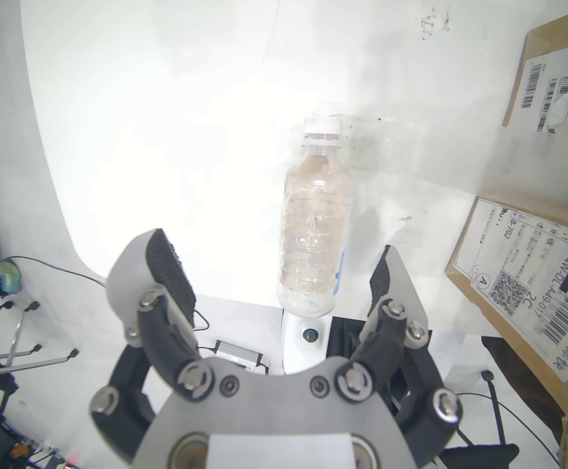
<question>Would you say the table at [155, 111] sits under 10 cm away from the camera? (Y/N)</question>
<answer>N</answer>
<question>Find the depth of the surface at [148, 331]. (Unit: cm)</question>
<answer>That's 7.2 cm.</answer>
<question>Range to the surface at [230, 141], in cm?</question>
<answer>The camera is 21.0 cm from the surface at [230, 141].</answer>
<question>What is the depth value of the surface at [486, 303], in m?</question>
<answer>Close to 0.176 m.</answer>
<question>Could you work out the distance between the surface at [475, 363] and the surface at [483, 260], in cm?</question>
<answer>Somewhere around 152.4 cm.</answer>
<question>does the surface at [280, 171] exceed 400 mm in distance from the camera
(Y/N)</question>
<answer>N</answer>
